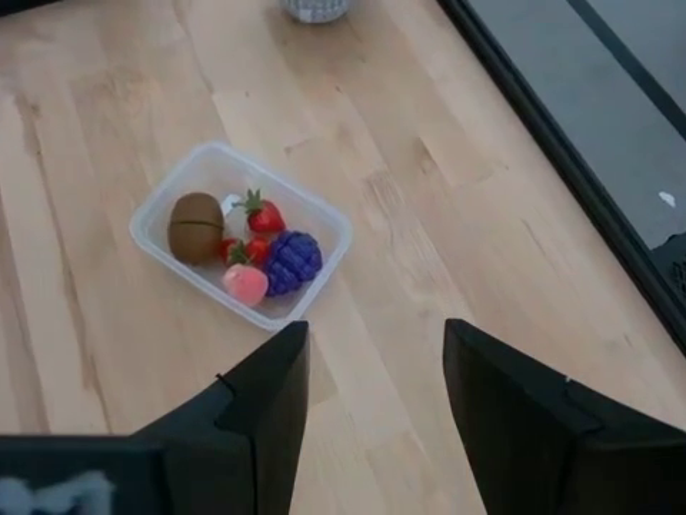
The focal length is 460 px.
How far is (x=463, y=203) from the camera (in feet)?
1.550

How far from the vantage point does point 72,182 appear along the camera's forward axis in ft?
1.518

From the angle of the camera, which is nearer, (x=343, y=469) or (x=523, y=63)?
(x=343, y=469)

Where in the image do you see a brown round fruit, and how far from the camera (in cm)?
[196,226], 39.8 cm

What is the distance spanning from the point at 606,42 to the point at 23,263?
77.71 inches

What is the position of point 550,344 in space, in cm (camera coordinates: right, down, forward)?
(18.9, 7.9, 42.4)

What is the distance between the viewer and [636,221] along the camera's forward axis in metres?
1.437

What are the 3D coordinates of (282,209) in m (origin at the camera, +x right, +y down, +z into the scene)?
(-0.060, -0.047, 0.453)

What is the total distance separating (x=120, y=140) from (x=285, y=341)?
47.3cm

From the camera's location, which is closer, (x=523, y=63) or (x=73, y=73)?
(x=73, y=73)

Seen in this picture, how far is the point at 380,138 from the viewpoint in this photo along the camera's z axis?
19.57 inches

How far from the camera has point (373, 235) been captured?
456 millimetres

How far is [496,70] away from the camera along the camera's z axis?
1.712 feet

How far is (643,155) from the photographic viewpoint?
153.2 centimetres

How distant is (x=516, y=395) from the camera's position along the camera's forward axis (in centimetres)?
7.1

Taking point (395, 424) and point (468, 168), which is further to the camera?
point (468, 168)

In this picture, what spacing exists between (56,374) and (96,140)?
0.242 metres

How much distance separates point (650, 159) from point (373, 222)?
147.3 cm
